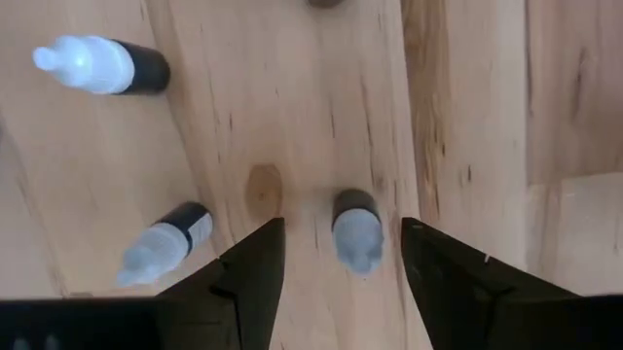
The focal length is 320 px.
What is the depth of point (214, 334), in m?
0.05
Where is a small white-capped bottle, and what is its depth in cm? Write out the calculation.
Position in the image: (357, 227)
Edge pixels: (332, 232), (382, 232)
Apparent size = 382 - 332 = 50 px
Physical size: about 1.7 cm
Depth = focal length * physical size / apparent size = 320 * 1.7 / 50 = 10.9 cm
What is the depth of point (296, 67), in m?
0.12
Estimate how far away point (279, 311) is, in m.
0.15
